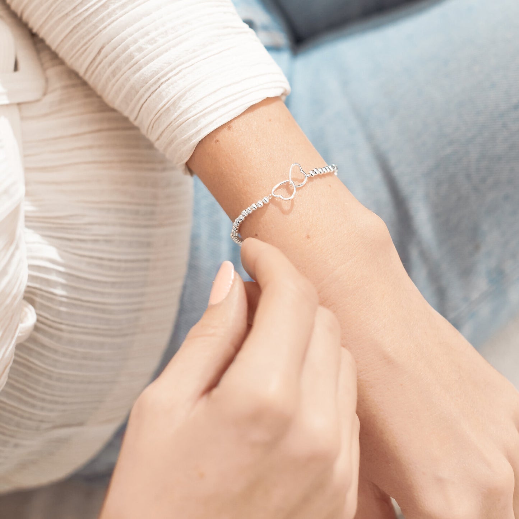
For the point at [64, 393] versus the point at [417, 416], the deeper object is the point at [64, 393].
In this photo, of the point at [482, 132] and the interlocking heart pendant at [290, 184], the one closer to the camera is the interlocking heart pendant at [290, 184].
The camera sees the bracelet at [275, 195] at a depth of 26.7cm.
The estimated depth of the point at [445, 335] from the camera is 27.6cm.
